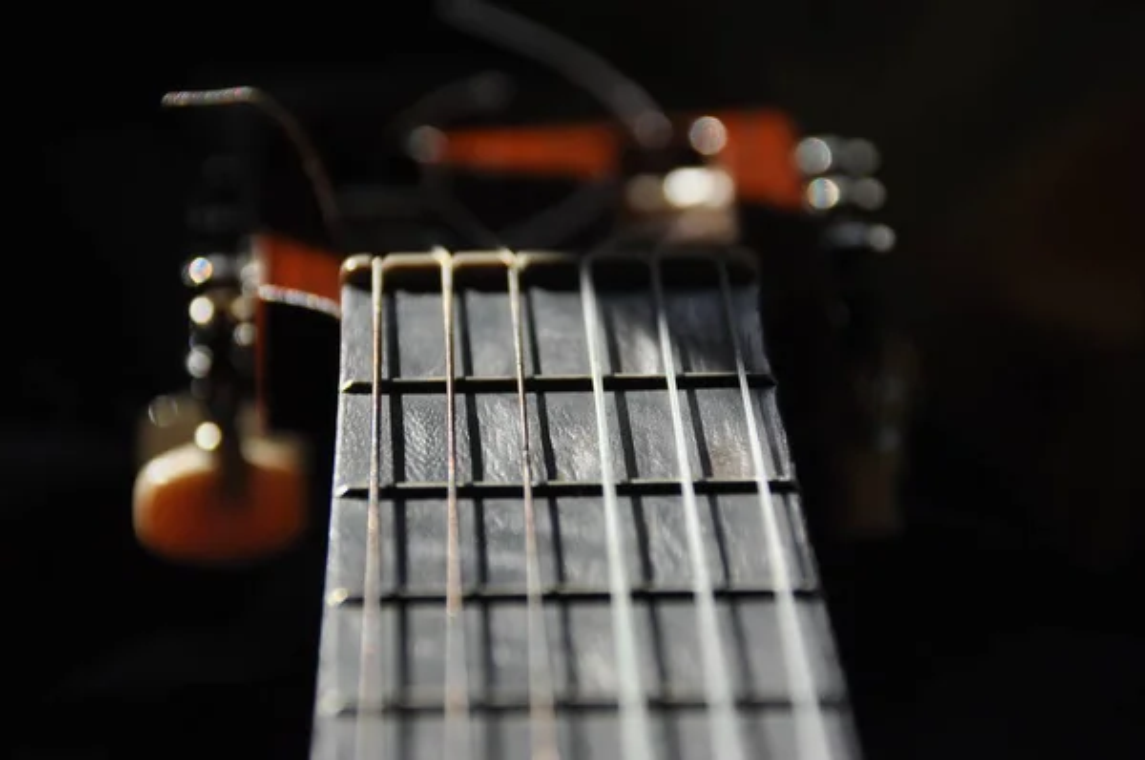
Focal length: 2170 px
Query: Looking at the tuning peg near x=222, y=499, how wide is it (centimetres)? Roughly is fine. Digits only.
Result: 2
